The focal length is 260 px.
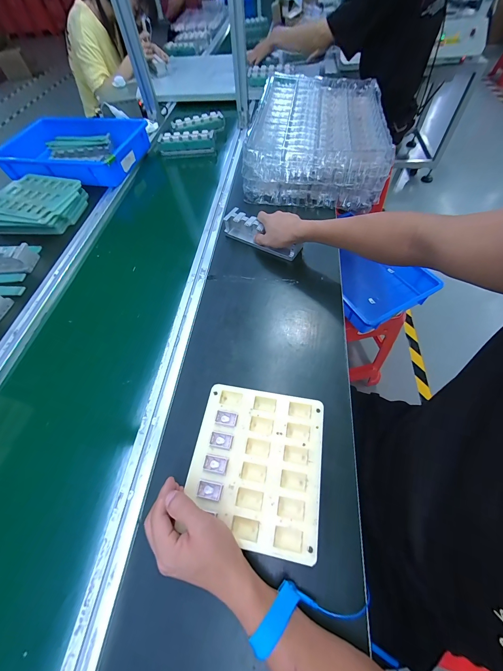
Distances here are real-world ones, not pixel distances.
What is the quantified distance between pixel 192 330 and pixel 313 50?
1440mm

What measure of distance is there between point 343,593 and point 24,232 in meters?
1.016

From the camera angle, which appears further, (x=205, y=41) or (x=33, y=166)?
(x=205, y=41)

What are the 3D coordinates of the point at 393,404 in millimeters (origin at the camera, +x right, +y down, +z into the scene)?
(299, 145, 544)

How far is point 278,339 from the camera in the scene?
1.606 ft

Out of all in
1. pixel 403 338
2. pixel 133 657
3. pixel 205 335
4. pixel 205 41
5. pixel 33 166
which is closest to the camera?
pixel 133 657

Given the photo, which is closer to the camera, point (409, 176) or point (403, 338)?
point (403, 338)

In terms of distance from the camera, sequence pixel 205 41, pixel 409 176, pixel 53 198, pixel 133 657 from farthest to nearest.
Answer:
1. pixel 409 176
2. pixel 205 41
3. pixel 53 198
4. pixel 133 657

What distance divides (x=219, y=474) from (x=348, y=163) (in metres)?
0.705

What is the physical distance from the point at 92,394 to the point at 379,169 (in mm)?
1167

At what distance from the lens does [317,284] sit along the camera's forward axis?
1.831 ft

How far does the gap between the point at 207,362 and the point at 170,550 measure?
0.265 metres

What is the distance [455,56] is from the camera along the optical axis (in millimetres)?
1431

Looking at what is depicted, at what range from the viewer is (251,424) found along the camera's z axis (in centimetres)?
39.9

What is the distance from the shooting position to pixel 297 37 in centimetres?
109.3

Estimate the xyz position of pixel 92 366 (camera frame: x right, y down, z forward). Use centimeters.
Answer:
(-61.6, 12.0, 99.8)

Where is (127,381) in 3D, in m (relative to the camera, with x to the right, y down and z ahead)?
(-0.525, 0.193, 1.091)

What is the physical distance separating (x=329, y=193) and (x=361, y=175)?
0.084 m

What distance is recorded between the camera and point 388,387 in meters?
1.182

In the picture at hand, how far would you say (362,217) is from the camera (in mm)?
432

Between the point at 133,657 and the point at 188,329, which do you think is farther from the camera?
the point at 188,329

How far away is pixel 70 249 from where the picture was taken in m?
0.678

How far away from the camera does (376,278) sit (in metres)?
0.829
